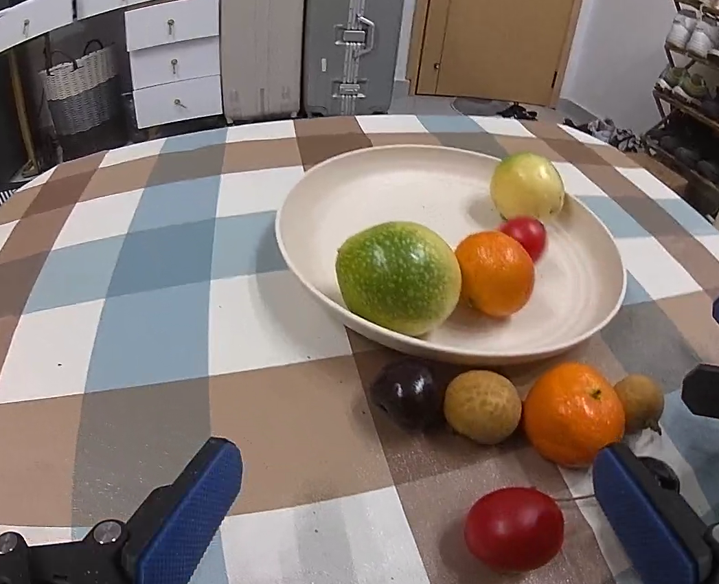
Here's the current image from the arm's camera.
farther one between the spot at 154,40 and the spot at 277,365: the spot at 154,40
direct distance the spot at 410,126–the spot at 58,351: 417mm
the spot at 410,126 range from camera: 463mm
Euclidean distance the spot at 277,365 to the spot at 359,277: 62mm
